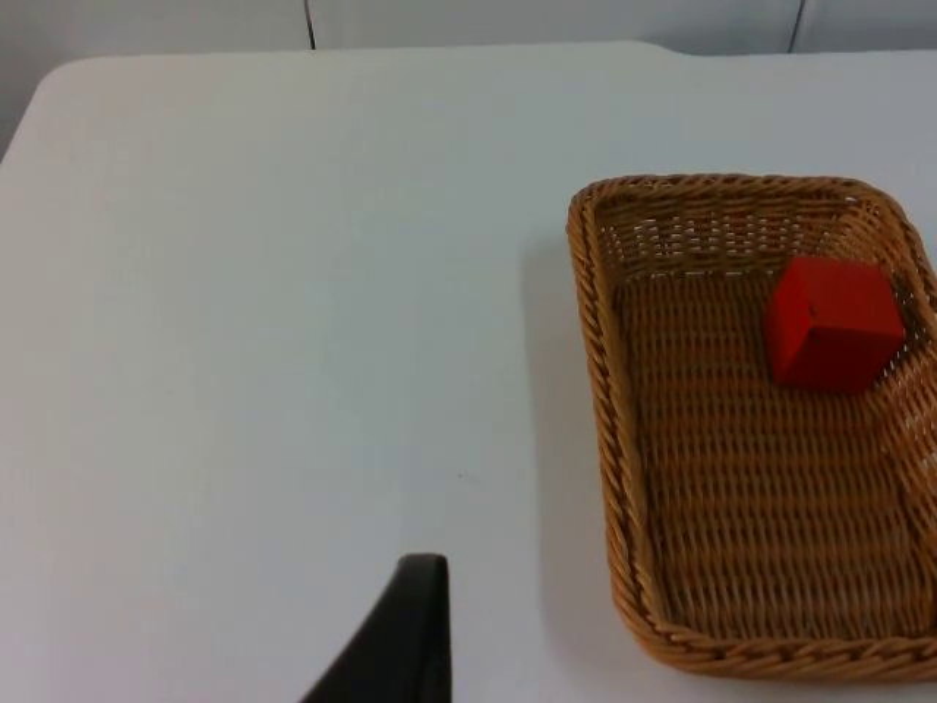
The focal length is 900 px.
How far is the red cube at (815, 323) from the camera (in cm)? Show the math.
Real size ≈ 7.4 cm
Endpoints: (764, 318), (904, 333)
Size in pixels = √((904 − 764)² + (333 − 318)²) = 141 px
Distance = focal length × real size / size in pixels = 900 × 7.4 / 141 = 47.2 cm
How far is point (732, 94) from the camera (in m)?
0.70
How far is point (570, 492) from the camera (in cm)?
46.4
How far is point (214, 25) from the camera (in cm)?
72.9
